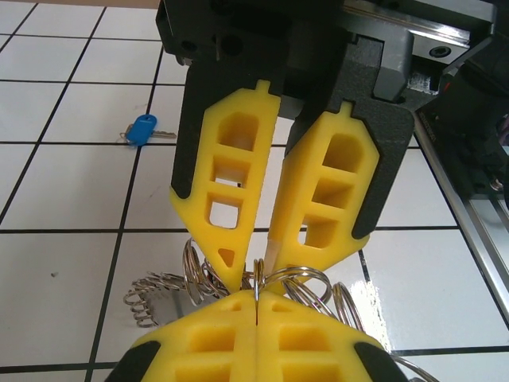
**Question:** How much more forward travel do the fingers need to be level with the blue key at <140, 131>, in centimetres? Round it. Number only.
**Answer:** 25

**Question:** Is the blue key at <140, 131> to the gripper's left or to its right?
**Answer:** left

